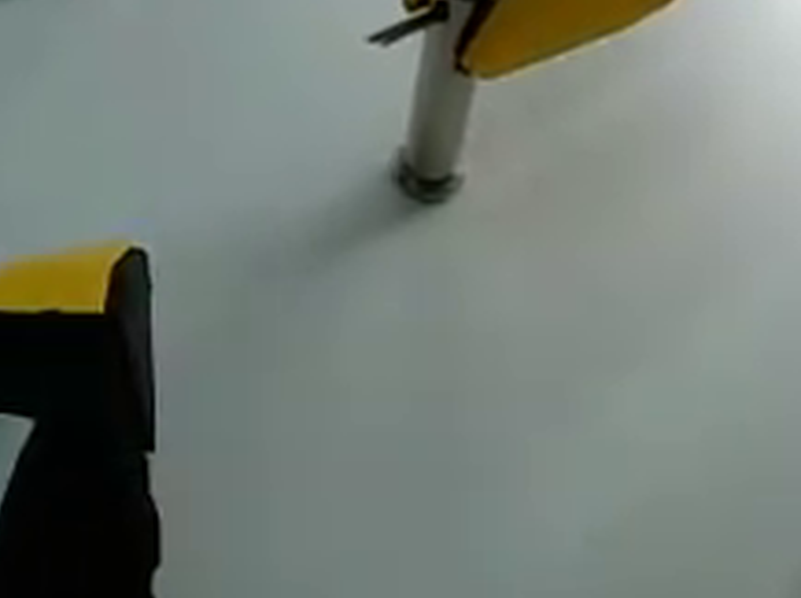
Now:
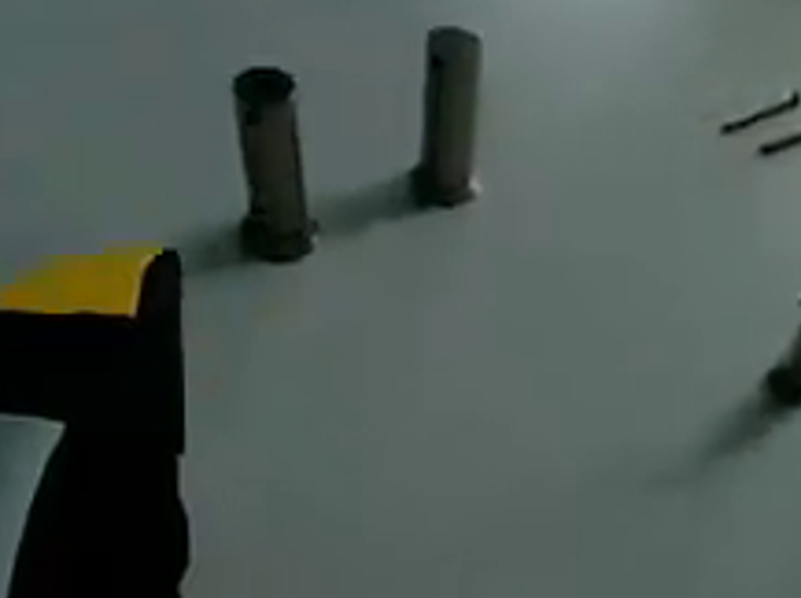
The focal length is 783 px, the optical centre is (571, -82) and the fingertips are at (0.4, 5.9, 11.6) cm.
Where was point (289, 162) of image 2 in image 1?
out of view
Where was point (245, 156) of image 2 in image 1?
out of view
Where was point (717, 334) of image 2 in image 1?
[340, 113]
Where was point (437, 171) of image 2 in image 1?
out of view
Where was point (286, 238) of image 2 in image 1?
out of view
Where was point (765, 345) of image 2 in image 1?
[405, 128]
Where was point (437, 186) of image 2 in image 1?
out of view
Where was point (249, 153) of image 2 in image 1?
out of view
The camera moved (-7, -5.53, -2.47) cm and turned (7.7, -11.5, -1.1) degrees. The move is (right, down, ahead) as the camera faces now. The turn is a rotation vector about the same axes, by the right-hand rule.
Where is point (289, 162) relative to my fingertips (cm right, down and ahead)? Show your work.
In image 1: out of view, so can't triangulate
Depth ~ 22.1 cm
Right of the camera ~ -8.6 cm
Down from the camera ~ 7.5 cm
From the fingertips = (right, down, depth) - fingertips = (-8.6, 7.5, 22.1) - (0.4, 5.9, 11.6) = (-9.0, 1.6, 10.5) cm
Between the fingers? no
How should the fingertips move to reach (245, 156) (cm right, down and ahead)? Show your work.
In image 1: out of view, so can't triangulate
Depth ~ 21.5 cm
Right of the camera ~ -9.9 cm
Down from the camera ~ 7.2 cm
From the fingertips = (right, down, depth) - fingertips = (-9.9, 7.2, 21.5) - (0.4, 5.9, 11.6) = (-10.3, 1.3, 9.9) cm
Between the fingers? no
